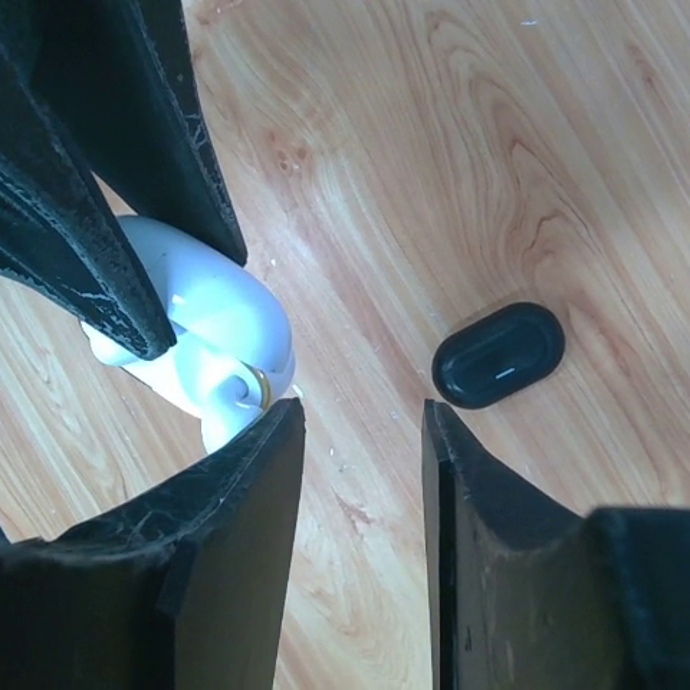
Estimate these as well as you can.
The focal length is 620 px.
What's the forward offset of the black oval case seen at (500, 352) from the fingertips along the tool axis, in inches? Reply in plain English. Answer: Projected onto the approach axis, the distance from the fingertips to the black oval case seen at (500, 352) comes to 4.1 inches.
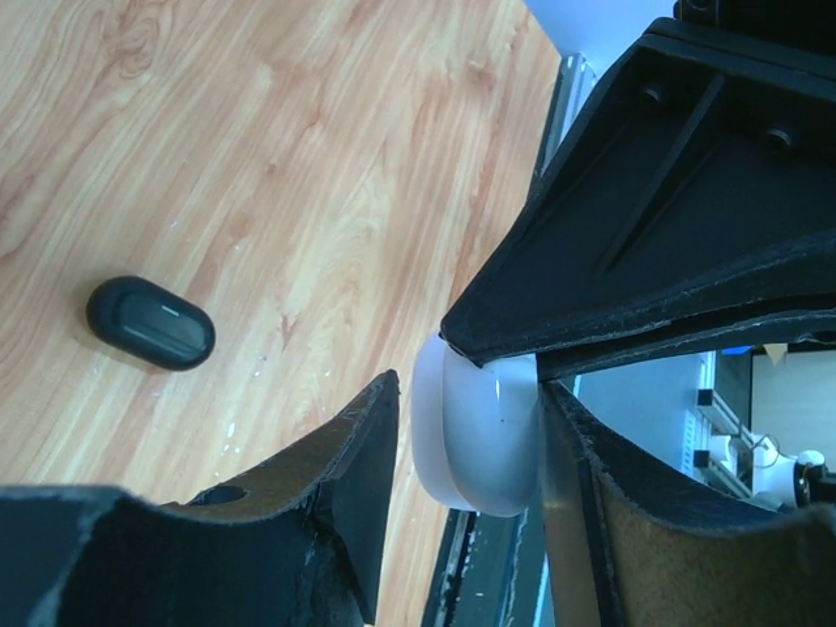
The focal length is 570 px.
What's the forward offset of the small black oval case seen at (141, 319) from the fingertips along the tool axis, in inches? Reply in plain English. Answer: Projected onto the approach axis, the distance from the fingertips to the small black oval case seen at (141, 319) comes to 4.1 inches.
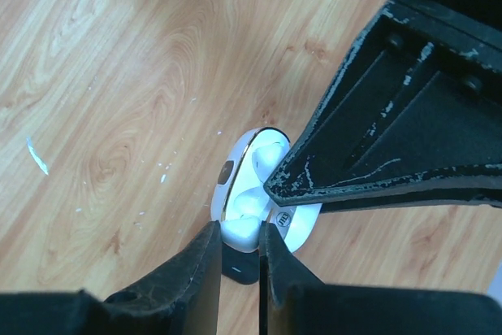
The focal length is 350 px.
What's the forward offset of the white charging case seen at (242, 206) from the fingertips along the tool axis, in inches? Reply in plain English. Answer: Projected onto the approach axis, the distance from the fingertips to the white charging case seen at (242, 206) comes to 0.6 inches.
